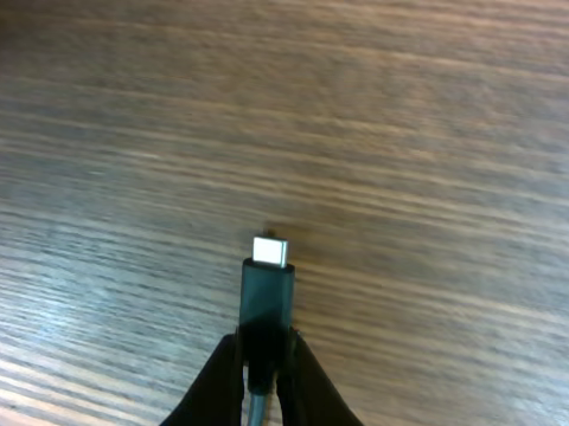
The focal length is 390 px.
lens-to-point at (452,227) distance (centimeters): 8.7
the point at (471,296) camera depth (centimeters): 9.0
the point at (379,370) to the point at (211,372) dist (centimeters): 4.6
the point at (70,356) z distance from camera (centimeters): 10.8
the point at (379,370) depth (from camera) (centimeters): 9.6
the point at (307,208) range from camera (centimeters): 9.0
